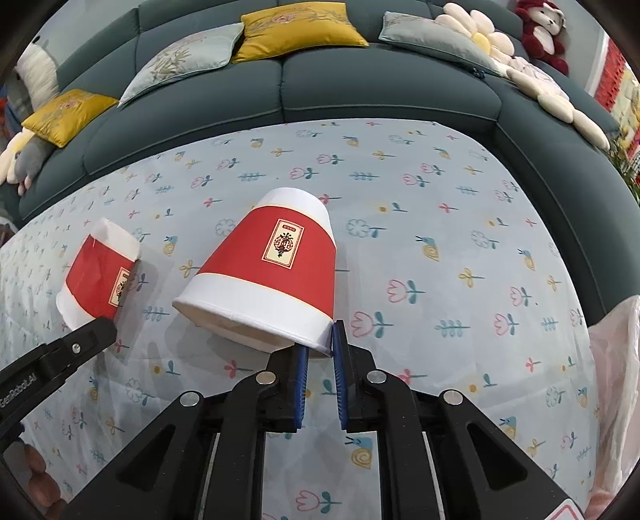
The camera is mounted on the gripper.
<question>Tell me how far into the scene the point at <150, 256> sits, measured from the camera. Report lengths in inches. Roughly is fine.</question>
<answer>7 inches.</answer>
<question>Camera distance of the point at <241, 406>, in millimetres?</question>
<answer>62 millimetres.</answer>
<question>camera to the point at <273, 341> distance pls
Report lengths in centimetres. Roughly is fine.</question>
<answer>12 centimetres.</answer>
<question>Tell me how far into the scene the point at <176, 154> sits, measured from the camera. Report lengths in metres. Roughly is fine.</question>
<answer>0.23 metres.</answer>
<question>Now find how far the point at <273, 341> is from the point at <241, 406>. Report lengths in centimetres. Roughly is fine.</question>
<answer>6 centimetres.</answer>
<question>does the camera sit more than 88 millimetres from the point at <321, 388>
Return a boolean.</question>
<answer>True</answer>
